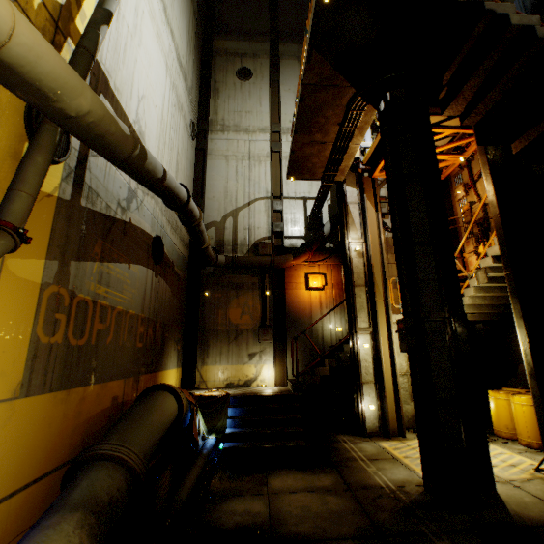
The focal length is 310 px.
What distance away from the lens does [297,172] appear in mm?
10205

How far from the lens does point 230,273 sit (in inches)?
502

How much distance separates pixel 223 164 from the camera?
45.9ft

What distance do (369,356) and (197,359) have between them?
20.7 feet

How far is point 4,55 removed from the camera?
211 cm

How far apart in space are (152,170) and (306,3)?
59.9 feet

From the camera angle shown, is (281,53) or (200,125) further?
(281,53)

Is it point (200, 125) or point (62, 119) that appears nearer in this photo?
point (62, 119)

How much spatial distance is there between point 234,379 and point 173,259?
5.01m

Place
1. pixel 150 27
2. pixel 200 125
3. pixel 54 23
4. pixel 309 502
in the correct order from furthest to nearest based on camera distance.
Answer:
pixel 200 125, pixel 150 27, pixel 309 502, pixel 54 23

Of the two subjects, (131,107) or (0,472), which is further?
(131,107)

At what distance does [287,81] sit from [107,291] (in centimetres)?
1421

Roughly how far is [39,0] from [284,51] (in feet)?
48.1

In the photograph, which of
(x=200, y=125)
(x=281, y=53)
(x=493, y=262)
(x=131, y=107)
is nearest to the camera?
(x=131, y=107)

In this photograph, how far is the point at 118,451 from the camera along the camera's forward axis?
155 inches

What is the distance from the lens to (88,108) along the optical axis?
300 cm

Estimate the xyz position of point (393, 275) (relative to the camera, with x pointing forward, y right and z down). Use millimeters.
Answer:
(13000, 5191, 147)

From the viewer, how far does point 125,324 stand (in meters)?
6.70

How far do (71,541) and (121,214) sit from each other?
524cm

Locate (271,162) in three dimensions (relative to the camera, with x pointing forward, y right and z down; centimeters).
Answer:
(1411, -3, -504)

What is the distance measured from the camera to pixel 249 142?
14347 mm

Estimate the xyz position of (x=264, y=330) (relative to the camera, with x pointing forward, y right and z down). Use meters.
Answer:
(12.03, -0.28, 2.26)

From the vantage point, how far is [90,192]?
5288 mm
